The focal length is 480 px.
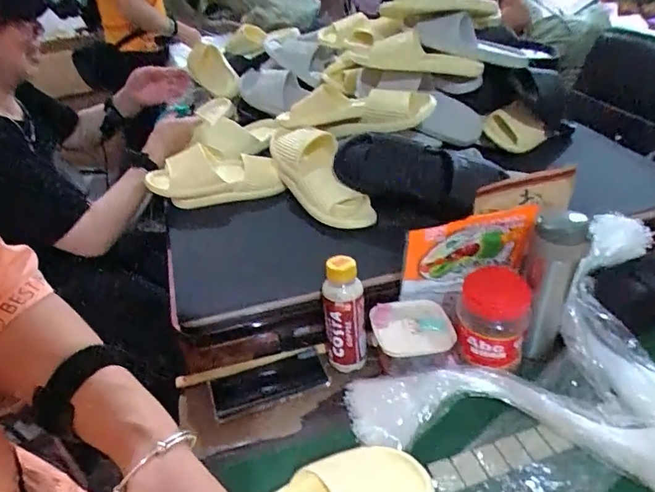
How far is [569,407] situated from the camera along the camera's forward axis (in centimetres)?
58.7

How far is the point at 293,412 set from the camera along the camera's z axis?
655mm

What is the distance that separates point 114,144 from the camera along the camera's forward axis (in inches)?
44.60

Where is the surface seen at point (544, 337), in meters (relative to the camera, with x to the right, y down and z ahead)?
(0.309, 0.131, 0.678)

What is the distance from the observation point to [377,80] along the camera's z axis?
107.4 centimetres

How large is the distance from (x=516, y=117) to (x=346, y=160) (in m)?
0.435

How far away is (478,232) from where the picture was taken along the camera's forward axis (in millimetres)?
633

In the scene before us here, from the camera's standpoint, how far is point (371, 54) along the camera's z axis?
3.175 feet

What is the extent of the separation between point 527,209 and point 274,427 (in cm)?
43.9

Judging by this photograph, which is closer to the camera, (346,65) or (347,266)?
(347,266)

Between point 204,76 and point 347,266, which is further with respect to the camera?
point 204,76

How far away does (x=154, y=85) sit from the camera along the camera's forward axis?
105.7 centimetres

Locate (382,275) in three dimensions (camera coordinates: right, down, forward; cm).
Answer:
(8.3, 4.5, 72.2)

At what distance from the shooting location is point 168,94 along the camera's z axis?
105.1 centimetres

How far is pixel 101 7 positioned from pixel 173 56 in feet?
0.872

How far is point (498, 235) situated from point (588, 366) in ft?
0.666

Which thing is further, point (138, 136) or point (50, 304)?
point (138, 136)

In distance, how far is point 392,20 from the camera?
40.57 inches

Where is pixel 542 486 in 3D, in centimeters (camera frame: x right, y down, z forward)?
(24.2, 27.1, 53.6)

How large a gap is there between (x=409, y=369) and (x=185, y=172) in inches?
21.65

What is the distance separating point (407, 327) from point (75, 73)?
160.6 centimetres

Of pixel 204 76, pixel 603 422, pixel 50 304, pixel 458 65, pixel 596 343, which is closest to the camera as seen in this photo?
pixel 50 304

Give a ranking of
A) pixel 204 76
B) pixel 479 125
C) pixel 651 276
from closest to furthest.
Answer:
pixel 651 276
pixel 479 125
pixel 204 76
